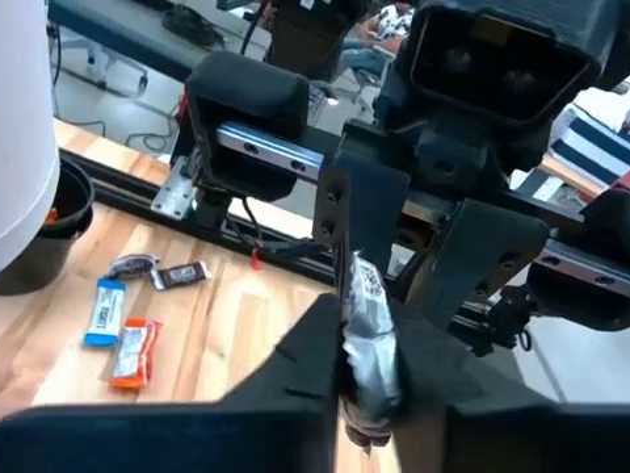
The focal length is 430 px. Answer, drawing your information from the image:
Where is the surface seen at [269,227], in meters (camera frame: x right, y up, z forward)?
(-0.079, 0.015, 0.746)

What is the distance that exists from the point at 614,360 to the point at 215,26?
3331 mm

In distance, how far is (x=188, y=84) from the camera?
5.79 inches

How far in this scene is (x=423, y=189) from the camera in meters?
0.15

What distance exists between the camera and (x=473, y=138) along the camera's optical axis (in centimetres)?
14.1

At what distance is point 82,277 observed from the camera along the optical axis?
52.3 cm

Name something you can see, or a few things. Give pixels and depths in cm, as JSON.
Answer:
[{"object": "bar", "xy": [369, 375], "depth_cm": 8.5}]

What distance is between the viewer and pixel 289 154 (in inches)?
6.42

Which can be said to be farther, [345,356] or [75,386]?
[75,386]

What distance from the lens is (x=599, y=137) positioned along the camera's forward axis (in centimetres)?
202.6

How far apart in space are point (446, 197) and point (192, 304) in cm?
47.9

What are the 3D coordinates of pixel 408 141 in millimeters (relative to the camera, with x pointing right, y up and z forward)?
(32, 33, 147)

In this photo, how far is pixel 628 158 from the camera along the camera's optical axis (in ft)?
6.79

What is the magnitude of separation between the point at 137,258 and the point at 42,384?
19.0 cm

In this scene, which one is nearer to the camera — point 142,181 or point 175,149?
point 142,181

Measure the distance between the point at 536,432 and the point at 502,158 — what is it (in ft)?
0.41

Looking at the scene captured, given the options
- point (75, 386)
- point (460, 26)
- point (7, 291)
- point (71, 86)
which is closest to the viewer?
point (460, 26)

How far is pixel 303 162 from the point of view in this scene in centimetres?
16.2
